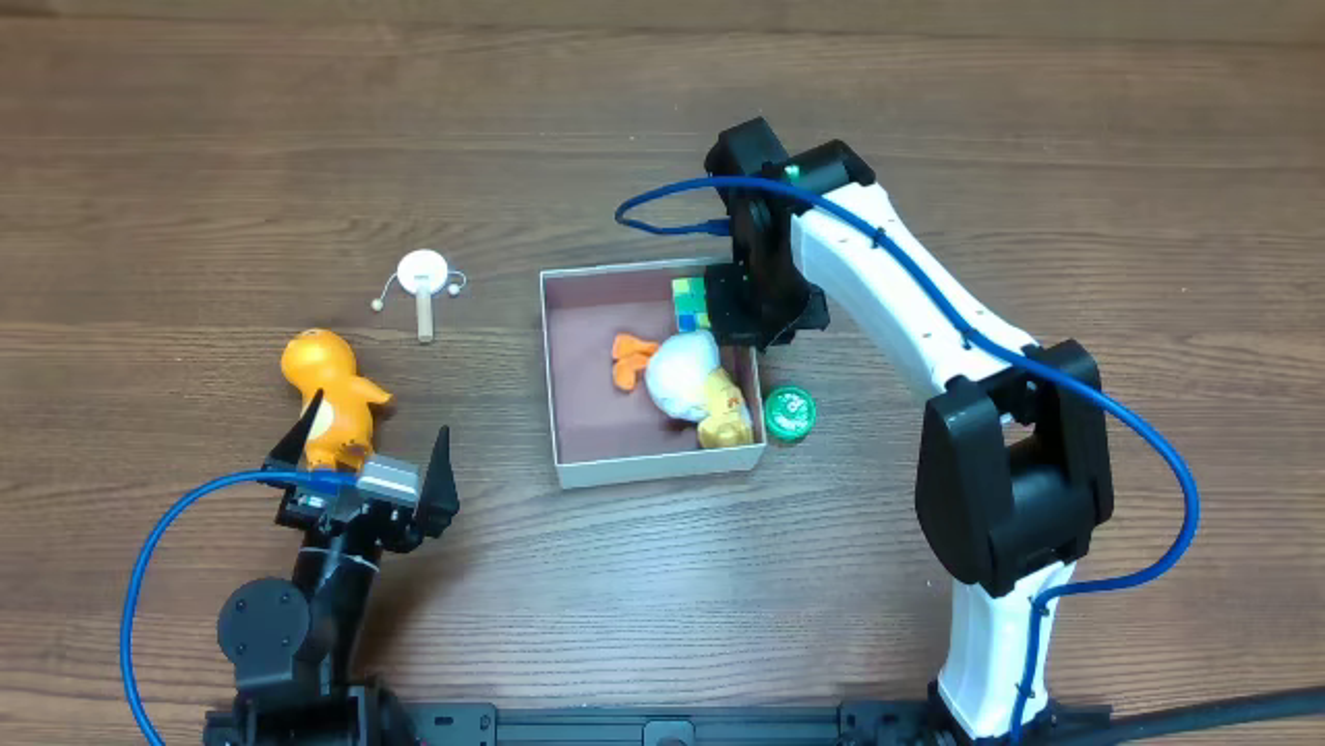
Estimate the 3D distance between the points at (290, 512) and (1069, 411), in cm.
51.5
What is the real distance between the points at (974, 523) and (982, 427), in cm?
5.5
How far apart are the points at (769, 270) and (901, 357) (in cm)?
18.3
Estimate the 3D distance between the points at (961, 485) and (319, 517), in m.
0.440
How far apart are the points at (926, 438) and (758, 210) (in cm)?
20.7
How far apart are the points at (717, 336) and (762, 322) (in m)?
0.040
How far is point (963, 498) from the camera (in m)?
0.501
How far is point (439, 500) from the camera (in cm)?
71.2
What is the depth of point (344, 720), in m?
0.630
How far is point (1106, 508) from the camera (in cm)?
52.9
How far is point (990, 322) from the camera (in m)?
0.529
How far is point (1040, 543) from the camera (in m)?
0.524
